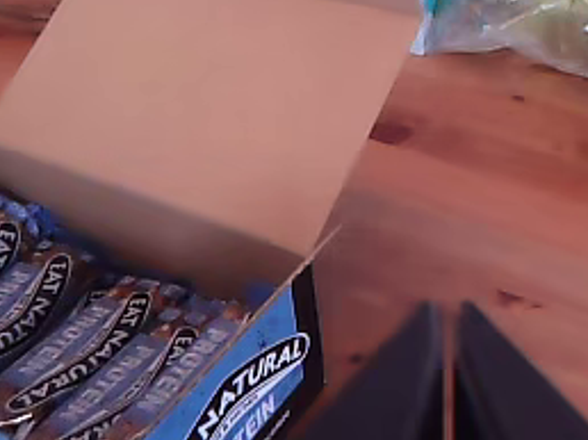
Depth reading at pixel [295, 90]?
545 mm

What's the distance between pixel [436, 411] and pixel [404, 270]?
514 mm

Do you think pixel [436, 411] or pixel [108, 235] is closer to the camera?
pixel [436, 411]

